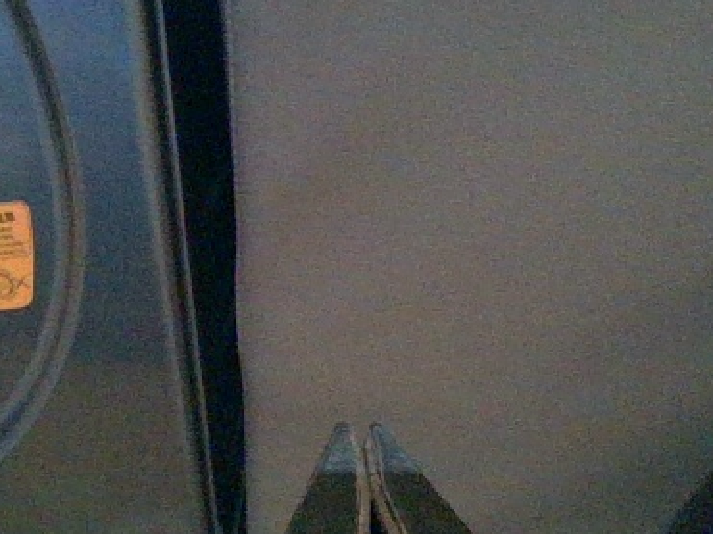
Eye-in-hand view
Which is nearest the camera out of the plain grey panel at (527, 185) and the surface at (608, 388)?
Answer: the plain grey panel at (527, 185)
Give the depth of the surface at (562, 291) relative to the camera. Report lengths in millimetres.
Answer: roughly 358 mm
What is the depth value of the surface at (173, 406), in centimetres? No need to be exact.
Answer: roughly 37 cm
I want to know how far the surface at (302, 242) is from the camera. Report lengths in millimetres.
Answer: roughly 352 mm
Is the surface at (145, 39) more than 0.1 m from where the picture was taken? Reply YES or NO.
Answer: YES
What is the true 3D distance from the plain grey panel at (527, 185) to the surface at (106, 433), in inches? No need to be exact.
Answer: roughly 9 in
